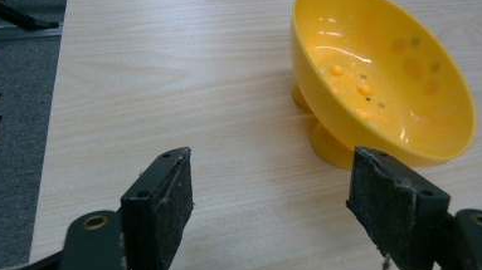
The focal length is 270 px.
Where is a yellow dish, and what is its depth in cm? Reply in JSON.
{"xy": [380, 87], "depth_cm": 16.9}
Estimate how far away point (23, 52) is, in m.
1.010
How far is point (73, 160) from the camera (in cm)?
14.4
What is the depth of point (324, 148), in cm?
15.9
